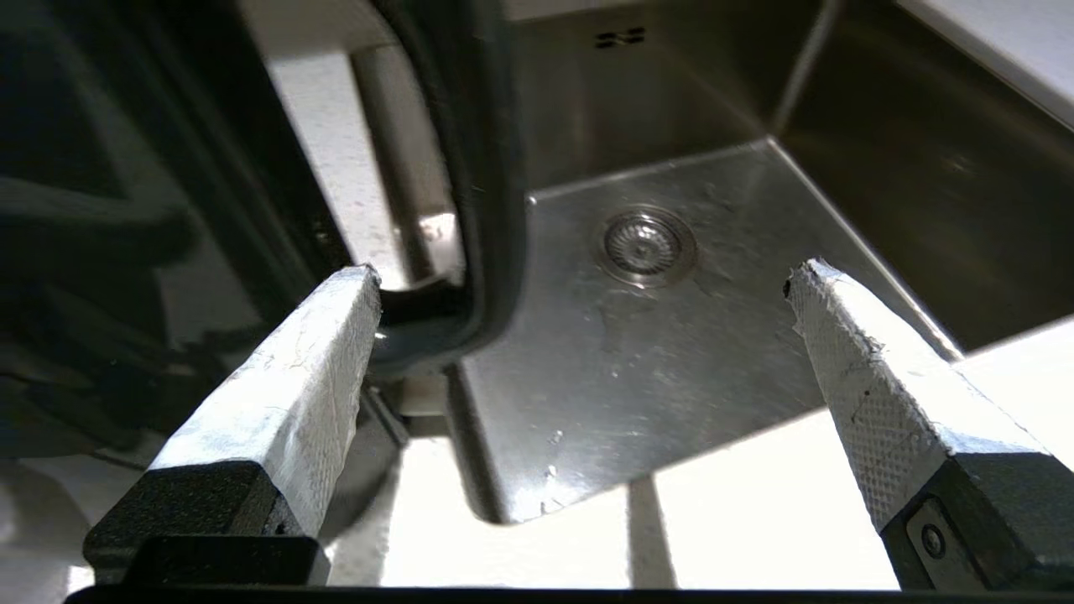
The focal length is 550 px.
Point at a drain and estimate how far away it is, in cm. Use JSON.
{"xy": [643, 242], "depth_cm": 62.1}
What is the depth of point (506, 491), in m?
0.470
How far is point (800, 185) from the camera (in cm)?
66.8
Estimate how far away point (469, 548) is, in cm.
22.5
